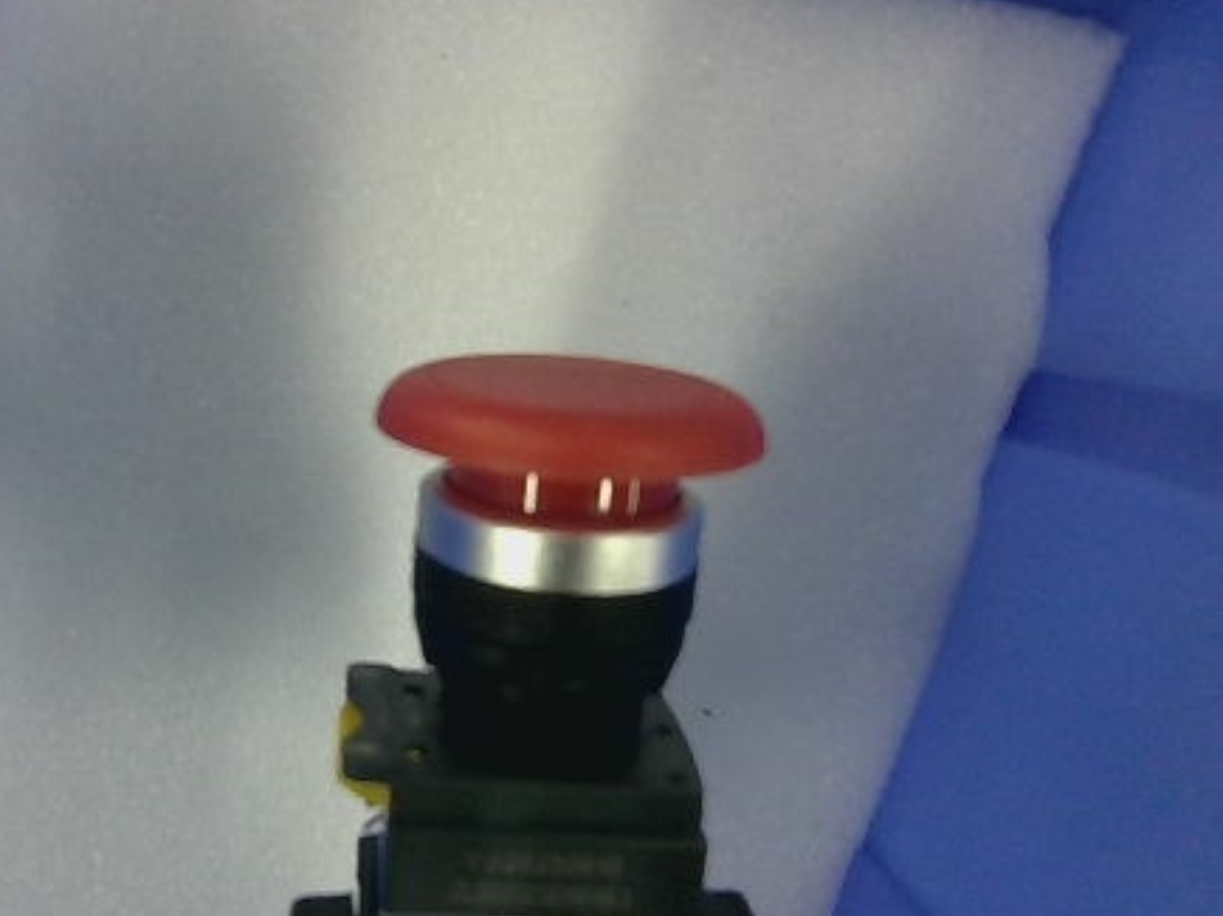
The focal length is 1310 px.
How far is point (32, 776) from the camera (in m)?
0.21
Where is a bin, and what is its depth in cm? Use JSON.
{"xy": [1080, 894], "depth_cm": 17.1}
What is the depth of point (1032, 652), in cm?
19.2
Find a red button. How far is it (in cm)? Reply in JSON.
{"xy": [548, 441], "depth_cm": 12.8}
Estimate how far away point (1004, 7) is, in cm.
19.9
